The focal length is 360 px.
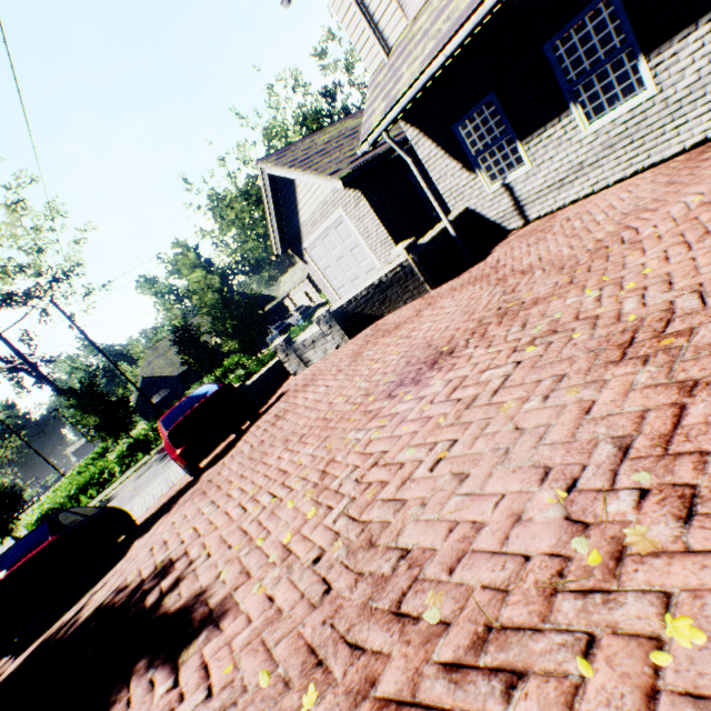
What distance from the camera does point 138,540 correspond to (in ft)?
22.6

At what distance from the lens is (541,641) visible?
1.45 metres

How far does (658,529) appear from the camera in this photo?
155cm

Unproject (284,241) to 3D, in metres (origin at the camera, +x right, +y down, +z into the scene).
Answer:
(-2.88, -4.65, 14.52)

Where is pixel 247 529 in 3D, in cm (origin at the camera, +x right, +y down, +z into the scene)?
(-113, 182, 372)

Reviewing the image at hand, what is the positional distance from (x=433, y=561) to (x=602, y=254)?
4.14 m

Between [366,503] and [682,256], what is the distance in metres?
3.61

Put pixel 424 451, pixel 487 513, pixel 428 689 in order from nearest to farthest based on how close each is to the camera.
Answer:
1. pixel 428 689
2. pixel 487 513
3. pixel 424 451

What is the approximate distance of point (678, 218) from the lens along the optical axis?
392 cm

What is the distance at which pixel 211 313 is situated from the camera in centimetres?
1891

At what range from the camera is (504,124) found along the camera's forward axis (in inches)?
269

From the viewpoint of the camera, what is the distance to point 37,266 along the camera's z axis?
2750 centimetres

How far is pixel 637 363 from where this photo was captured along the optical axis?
7.97 ft

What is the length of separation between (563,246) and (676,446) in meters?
4.35

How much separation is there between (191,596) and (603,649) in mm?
3375

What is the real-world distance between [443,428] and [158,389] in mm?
39335

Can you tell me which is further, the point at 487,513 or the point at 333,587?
the point at 333,587

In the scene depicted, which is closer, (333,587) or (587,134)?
(333,587)

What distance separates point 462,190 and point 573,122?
2.48 metres

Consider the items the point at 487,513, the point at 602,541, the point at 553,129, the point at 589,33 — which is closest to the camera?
the point at 602,541

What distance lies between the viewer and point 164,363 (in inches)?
1558

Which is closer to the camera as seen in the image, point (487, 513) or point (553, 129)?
point (487, 513)

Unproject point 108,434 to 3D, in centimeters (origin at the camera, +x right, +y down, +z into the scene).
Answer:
(-1639, 527, 2358)
